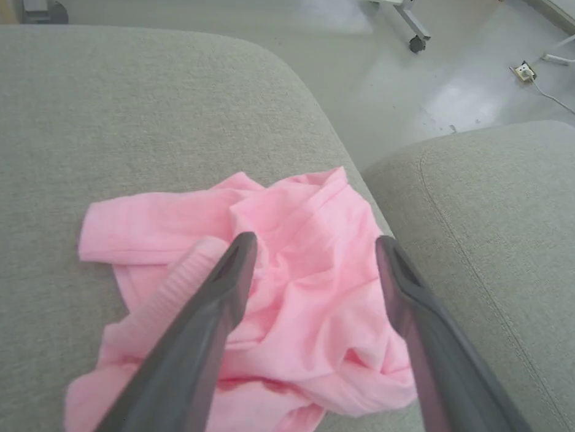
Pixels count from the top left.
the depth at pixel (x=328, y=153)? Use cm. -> I'd estimate 27.0cm.
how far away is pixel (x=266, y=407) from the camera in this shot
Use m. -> The depth is 0.119m.
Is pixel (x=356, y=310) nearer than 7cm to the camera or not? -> No
